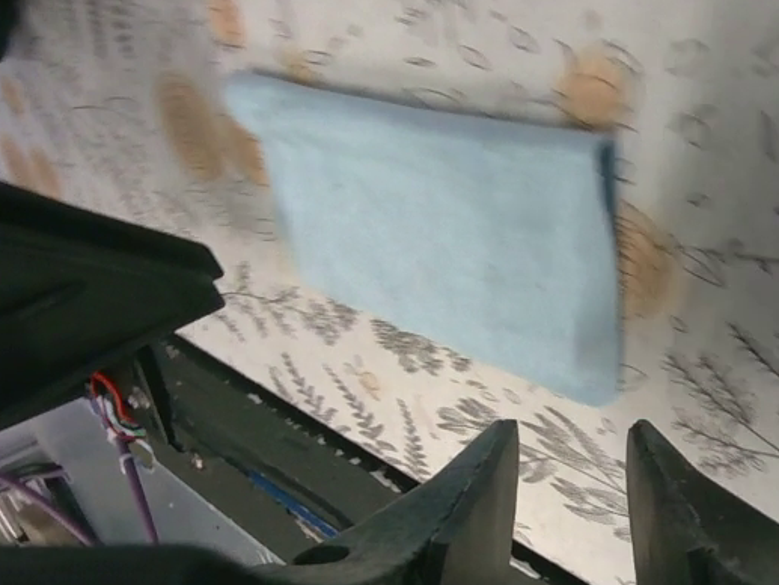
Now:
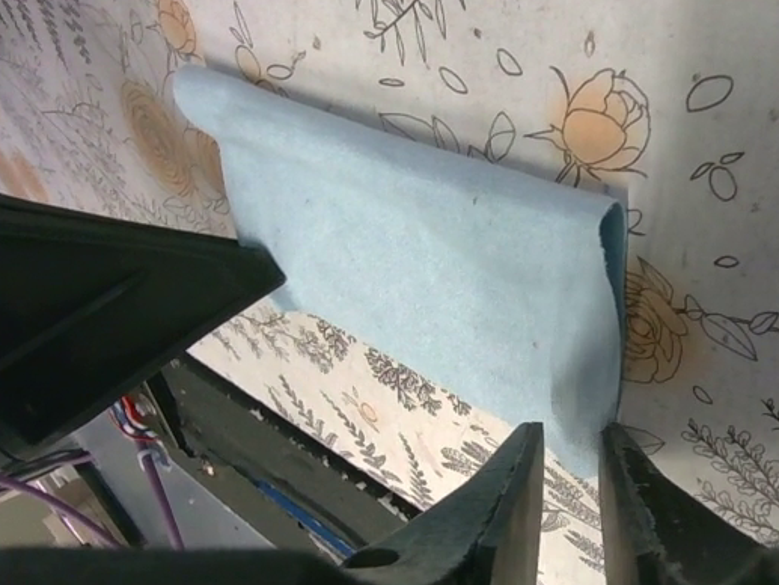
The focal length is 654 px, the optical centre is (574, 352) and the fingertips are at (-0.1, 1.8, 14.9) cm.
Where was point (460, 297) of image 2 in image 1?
[471, 253]
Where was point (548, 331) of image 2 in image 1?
[553, 273]
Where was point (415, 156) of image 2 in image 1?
[436, 118]
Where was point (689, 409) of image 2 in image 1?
[667, 339]
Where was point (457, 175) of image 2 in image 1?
[474, 129]
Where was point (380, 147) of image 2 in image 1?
[405, 114]
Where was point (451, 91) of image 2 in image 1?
[472, 67]
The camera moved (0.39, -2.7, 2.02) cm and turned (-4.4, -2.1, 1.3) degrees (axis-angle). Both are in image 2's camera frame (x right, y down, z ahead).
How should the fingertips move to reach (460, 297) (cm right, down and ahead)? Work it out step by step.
Match in image 1: (471, 253)
Lens distortion: small
Corrected for the turn = (471, 253) rotated by (4.4, 2.1, -1.3) degrees = (491, 204)
Shift in y = 204 - 297 = -93 px
Pixels from centre = 204 - 352 = -148 px
Depth = (focal length * move down - pixels from centre * move ahead) / shift = (654 * (-2.7) - (-148) * 2.02) / (-93) = (-1765.8 - (-298.96)) / (-93) = -1466.84 / (-93) = 15.8 cm
Right of the camera = (x - centre x) * depth / focal length = (460 - 574) * 15.8 / 654 = -2.8 cm
Down from the camera = (y - centre y) * depth / focal length = (297 - 352) * 15.8 / 654 = -1.3 cm
Offset = (right, down, depth) - fingertips = (-2.8, -1.3, 15.8) - (-0.1, 1.8, 14.9) = (-2.7, -3.1, 0.9) cm
Between the fingers? no
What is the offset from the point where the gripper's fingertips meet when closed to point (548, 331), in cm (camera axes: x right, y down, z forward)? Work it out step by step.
Match in image 1: (553, 273)
Lens distortion: small
Corrected for the turn = (553, 273) rotated by (4.4, 2.1, -1.3) degrees = (574, 222)
Shift in y = 222 - 331 = -109 px
Pixels from centre = 222 - 352 = -130 px
Depth = (focal length * move down - pixels from centre * move ahead) / shift = (654 * (-2.7) - (-130) * 2.02) / (-109) = (-1765.8 - (-262.6)) / (-109) = -1503.2 / (-109) = 13.8 cm
Right of the camera = (x - centre x) * depth / focal length = (548 - 574) * 13.8 / 654 = -0.5 cm
Down from the camera = (y - centre y) * depth / focal length = (331 - 352) * 13.8 / 654 = -0.4 cm
Offset = (right, down, depth) - fingertips = (-0.5, -0.4, 13.8) - (-0.1, 1.8, 14.9) = (-0.4, -2.2, -1.1) cm
Between the fingers? no
